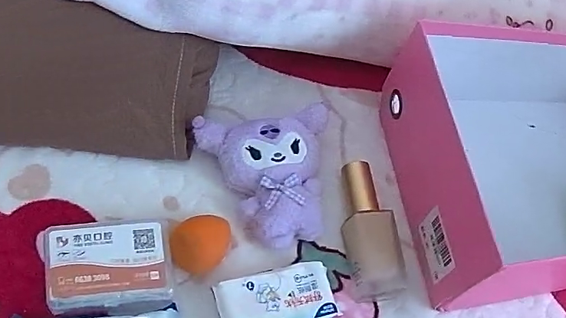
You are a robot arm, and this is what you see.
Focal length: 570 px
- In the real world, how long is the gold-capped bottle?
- I'd put the gold-capped bottle at 112 mm.
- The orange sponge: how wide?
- That'd be about 45 mm.
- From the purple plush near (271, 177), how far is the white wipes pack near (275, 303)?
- Approximately 92 mm.
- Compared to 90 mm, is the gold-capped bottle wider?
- no
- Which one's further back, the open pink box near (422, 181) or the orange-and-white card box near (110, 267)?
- That's the open pink box.
